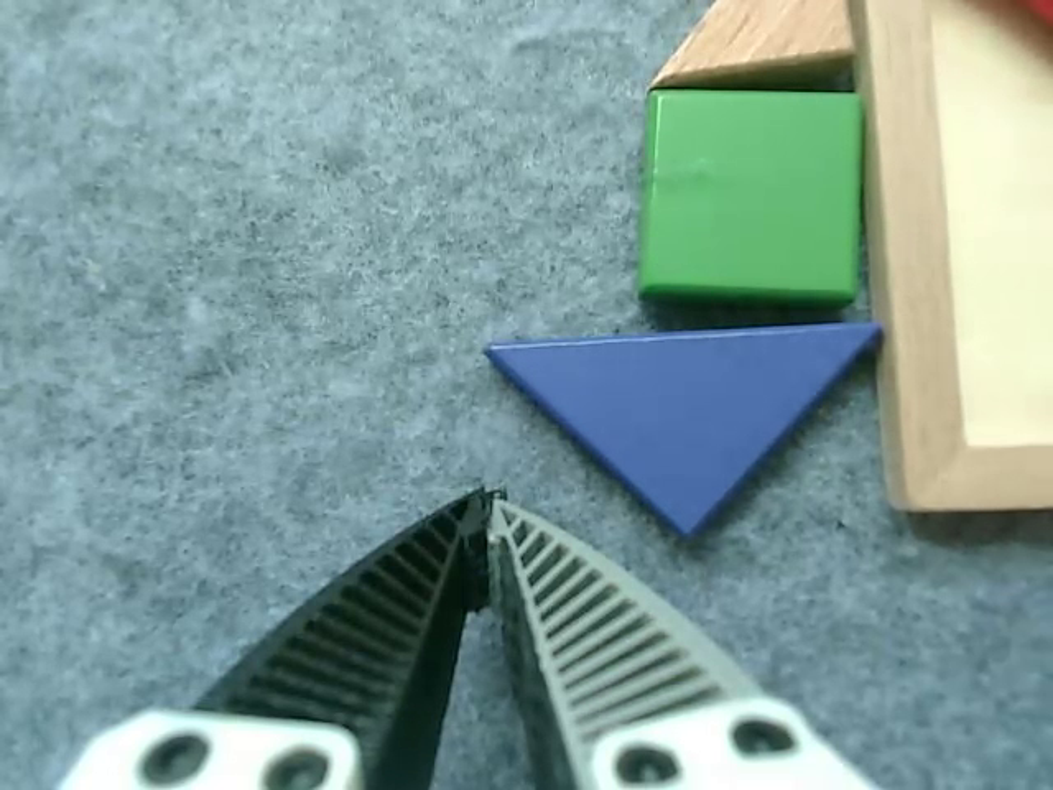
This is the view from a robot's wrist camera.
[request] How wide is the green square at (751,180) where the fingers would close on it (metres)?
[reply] Approximately 0.033 metres
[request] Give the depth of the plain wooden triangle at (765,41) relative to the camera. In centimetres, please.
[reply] Approximately 11.9 centimetres
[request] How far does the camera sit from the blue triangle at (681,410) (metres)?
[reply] Approximately 0.116 metres
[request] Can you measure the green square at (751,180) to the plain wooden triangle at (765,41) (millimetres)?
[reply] Approximately 23 millimetres
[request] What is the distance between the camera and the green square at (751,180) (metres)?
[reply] Approximately 0.118 metres
